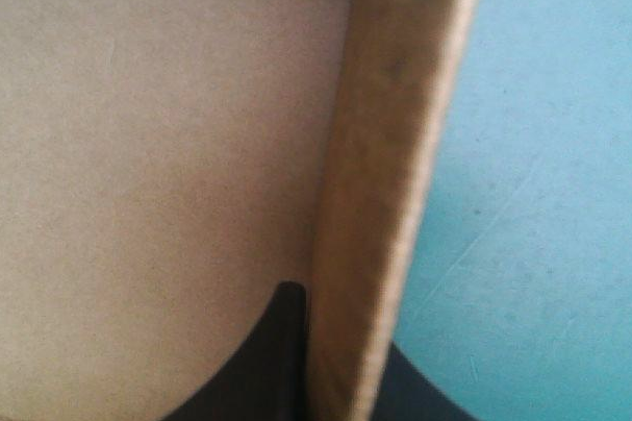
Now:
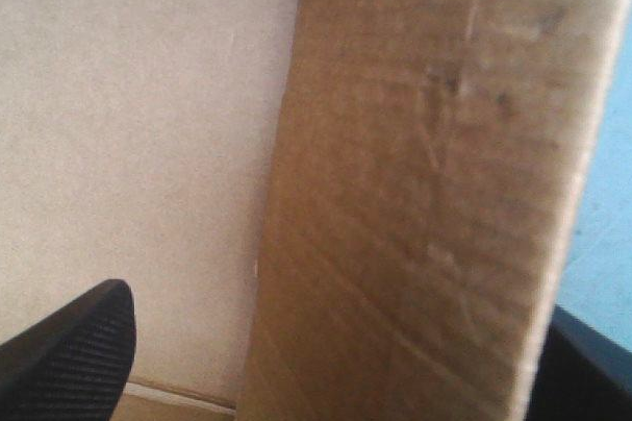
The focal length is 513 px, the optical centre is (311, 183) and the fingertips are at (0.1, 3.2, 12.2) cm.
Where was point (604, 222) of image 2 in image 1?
[502, 200]
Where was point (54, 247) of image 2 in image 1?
out of view
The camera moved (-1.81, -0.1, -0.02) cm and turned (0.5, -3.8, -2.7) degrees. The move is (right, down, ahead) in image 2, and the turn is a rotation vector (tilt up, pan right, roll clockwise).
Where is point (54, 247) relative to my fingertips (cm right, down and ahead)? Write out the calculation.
In image 1: out of view, so can't triangulate
Depth by eye ≈ 19.3 cm
Right of the camera ≈ -9.5 cm
Down from the camera ≈ 2.4 cm
Offset = (right, down, depth) - fingertips = (-9.5, 2.4, 19.3) - (0.1, 3.2, 12.2) = (-9.6, -0.8, 7.1) cm
Would the fingertips close on that exact spot? no
